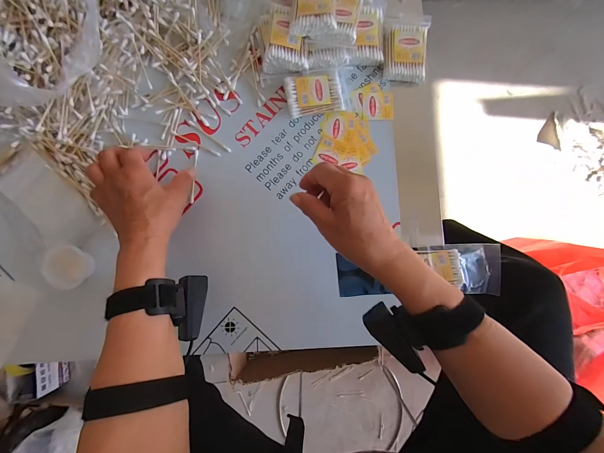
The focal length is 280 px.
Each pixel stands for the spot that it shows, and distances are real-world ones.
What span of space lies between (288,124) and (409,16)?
0.232 m

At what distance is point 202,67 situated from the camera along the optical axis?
1.253 ft

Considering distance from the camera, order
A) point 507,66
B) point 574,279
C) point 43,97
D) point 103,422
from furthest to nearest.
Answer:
point 507,66, point 574,279, point 43,97, point 103,422

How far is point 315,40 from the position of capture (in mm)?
374

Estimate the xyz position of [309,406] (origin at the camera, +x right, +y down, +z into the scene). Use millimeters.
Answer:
(22, 512, 796)

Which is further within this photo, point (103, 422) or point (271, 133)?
point (271, 133)

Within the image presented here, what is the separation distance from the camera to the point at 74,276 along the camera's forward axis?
349 millimetres

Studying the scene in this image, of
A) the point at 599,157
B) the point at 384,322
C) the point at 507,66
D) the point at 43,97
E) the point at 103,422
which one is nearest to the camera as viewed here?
the point at 103,422

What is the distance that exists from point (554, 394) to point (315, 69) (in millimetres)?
421

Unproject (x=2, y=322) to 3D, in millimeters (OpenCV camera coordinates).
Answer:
(-390, 125, 365)

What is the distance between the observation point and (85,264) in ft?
1.172

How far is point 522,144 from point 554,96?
148 mm

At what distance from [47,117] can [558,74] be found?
1.295 m

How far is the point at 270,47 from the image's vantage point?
35.9 centimetres

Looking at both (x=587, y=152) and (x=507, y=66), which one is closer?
(x=587, y=152)

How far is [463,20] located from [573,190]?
0.644 meters

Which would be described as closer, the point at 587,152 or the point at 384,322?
the point at 384,322

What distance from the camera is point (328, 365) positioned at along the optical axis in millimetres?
654

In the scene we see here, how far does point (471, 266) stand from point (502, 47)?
94.7 centimetres

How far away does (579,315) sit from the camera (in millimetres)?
447

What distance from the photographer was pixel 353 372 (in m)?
0.805

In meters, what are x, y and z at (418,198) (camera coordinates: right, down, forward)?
(0.160, -0.038, 0.383)

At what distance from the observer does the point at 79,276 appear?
0.352 m
